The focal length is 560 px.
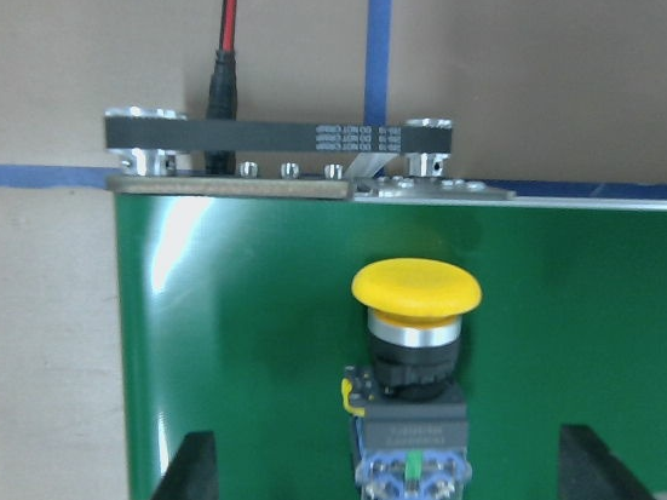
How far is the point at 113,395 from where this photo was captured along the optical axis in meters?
0.271

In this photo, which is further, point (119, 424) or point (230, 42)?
point (119, 424)

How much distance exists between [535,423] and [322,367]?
81 millimetres

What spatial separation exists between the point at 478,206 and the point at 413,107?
80 mm

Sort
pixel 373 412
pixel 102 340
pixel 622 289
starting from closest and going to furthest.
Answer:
1. pixel 373 412
2. pixel 622 289
3. pixel 102 340

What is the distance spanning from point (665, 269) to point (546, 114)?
91 millimetres

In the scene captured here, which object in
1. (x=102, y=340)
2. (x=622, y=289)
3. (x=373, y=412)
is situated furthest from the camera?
(x=102, y=340)

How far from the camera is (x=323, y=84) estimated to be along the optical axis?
246mm

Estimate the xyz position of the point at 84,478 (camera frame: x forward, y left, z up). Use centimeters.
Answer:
(27.9, 12.3, -11.3)

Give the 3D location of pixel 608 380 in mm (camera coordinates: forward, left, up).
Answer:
(205, -100, -48)

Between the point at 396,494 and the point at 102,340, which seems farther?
the point at 102,340

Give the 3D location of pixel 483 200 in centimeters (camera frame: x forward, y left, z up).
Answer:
(19.0, -5.1, 1.7)

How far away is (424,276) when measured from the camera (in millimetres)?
182

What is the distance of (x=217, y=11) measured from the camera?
0.237 metres

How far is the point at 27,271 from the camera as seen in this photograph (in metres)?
0.257

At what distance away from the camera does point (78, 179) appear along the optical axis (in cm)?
24.9

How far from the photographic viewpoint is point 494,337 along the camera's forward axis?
199 millimetres

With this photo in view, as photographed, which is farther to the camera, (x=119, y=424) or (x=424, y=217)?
(x=119, y=424)

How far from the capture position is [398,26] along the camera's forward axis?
243 mm

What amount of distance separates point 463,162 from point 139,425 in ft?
0.568

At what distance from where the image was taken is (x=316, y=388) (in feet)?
0.653

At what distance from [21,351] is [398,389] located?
18.6cm

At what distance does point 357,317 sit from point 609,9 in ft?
0.593
